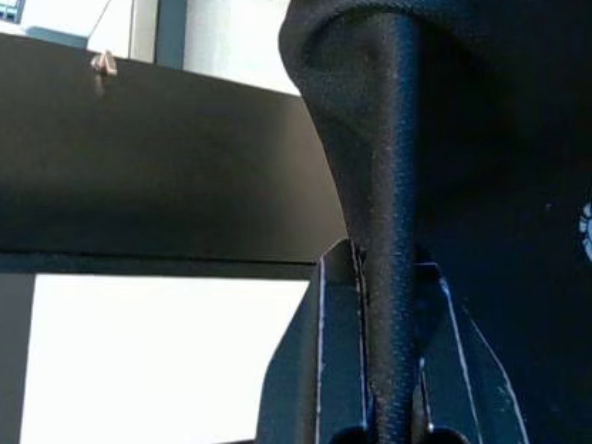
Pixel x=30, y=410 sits 96.0 centimeters from the camera.
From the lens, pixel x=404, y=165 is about 7.9 centimeters away.
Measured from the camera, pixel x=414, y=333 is 7.2 centimeters away.
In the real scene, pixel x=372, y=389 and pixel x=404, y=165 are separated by 3.0 centimeters, point to point.
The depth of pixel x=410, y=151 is 8.0 centimeters.
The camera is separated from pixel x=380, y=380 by 7.1 centimeters.
